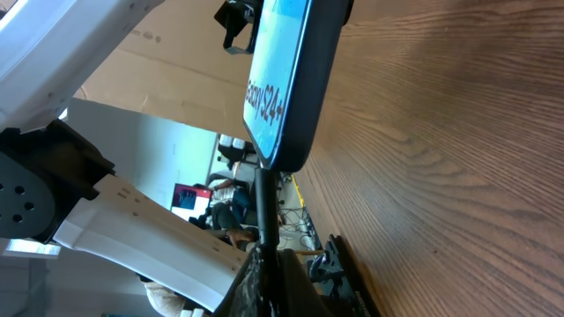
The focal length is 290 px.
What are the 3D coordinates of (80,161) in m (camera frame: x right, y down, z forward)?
(-0.183, 0.004, 0.261)

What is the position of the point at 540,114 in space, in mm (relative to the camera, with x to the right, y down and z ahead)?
(211, -35, 228)

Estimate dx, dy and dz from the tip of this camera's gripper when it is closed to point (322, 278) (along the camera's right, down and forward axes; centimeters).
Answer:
(6.3, 14.3, 32.1)

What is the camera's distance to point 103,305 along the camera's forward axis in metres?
3.735

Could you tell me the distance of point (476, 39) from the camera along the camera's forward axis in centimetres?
30.6

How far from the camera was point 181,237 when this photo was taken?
0.278 meters

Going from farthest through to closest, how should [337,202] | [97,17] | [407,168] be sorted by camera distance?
[337,202] > [407,168] > [97,17]

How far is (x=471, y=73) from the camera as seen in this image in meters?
0.302

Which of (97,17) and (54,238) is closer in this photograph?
(97,17)

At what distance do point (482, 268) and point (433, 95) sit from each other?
204 mm

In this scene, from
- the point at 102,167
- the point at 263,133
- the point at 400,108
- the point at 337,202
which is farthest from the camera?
the point at 337,202

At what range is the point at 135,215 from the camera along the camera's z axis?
0.262 meters

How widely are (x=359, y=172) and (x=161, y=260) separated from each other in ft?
1.102

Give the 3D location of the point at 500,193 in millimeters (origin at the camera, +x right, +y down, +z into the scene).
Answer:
(192, 31, 244)

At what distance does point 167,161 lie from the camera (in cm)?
389.5

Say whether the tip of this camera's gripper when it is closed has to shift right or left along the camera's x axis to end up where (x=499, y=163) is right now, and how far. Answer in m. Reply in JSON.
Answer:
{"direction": "right", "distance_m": 0.196}

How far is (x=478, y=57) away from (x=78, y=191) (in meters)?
0.405

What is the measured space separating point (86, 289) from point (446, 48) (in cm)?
465.0

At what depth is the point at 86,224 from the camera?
243 mm

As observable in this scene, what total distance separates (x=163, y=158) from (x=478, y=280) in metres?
4.032

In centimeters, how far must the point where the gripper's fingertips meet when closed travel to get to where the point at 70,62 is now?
22.0

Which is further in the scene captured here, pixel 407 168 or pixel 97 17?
pixel 407 168

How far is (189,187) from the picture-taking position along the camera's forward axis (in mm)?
2851

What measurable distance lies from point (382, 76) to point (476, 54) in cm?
18.3

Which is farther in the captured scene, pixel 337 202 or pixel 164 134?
pixel 164 134

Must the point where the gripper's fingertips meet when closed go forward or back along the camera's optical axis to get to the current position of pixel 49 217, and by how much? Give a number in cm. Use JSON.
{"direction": "forward", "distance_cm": 12.8}

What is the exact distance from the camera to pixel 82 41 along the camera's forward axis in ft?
0.676
